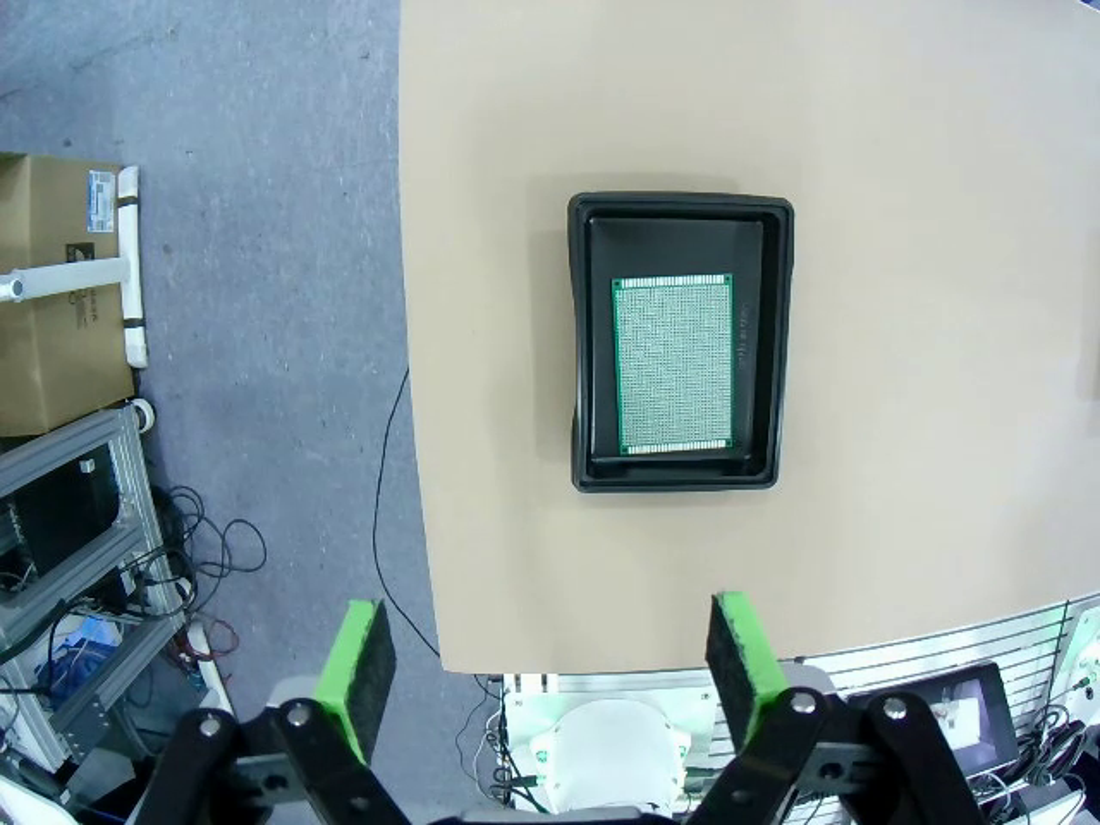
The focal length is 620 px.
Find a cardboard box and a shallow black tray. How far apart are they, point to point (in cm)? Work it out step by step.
Cardboard box: pixel (62, 294), depth ≈ 101.0 cm
Shallow black tray: pixel (593, 344), depth ≈ 40.2 cm
Difference in the image plane ≈ 109.4 cm
Depth difference = 101.0 − 40.2 = 60.8 cm
Total distance = √(difference in the image plane² + depth difference²) = √(109.4² + 60.8²) = 125.2 cm
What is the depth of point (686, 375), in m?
0.408
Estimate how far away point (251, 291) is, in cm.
123.6
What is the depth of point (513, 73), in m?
0.356
